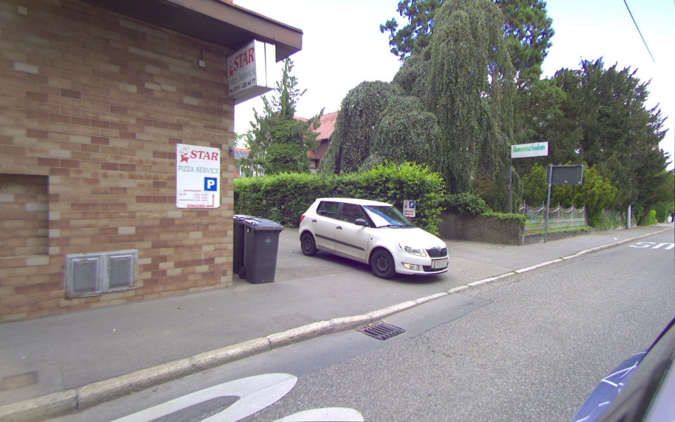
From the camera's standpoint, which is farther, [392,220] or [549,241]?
[549,241]

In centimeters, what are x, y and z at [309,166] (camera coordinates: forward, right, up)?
(3769, -252, 420)

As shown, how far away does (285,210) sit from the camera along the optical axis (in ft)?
53.4

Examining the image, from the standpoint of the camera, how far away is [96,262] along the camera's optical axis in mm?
4451

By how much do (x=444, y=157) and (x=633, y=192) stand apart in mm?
19841

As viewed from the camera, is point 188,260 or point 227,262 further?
point 227,262

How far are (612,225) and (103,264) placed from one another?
93.9 feet

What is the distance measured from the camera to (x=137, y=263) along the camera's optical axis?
15.6 feet

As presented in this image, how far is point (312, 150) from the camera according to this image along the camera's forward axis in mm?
38258

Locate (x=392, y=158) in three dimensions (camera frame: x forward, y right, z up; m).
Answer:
(12.32, 2.08, 1.64)

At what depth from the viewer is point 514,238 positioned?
44.5 feet

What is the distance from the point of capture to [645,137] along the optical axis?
26.6 metres

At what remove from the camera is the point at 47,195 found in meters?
4.20

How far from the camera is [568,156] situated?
85.3 ft

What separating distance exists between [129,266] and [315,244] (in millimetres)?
4583

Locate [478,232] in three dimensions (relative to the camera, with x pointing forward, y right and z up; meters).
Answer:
(14.37, 5.99, -1.02)

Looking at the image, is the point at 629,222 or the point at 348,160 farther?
the point at 629,222

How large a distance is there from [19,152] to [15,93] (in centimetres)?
63

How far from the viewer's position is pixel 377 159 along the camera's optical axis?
1231 centimetres

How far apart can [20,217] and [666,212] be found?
201ft

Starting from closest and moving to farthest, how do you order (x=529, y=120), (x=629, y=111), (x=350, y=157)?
1. (x=350, y=157)
2. (x=629, y=111)
3. (x=529, y=120)

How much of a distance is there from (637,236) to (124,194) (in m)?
23.8

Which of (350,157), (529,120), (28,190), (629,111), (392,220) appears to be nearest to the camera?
(28,190)
